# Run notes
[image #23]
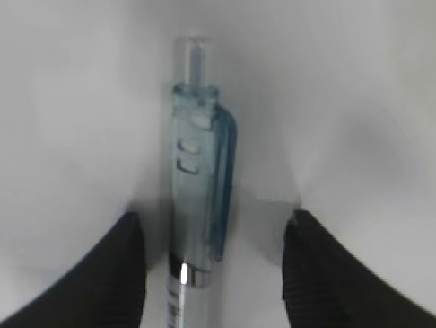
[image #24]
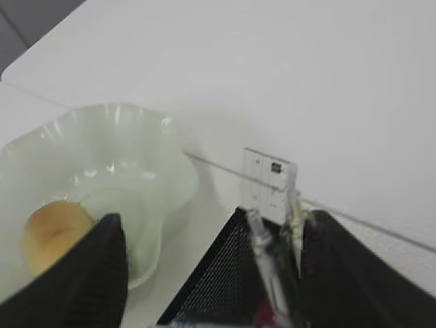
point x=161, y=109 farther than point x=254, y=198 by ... 10 in
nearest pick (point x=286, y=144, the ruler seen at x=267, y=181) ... the ruler seen at x=267, y=181
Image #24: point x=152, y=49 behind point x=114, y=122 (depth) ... 6 in
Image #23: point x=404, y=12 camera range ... 4 in
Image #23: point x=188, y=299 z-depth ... 5 in
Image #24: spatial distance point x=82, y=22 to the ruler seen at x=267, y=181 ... 23 in
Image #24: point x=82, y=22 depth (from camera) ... 27 in
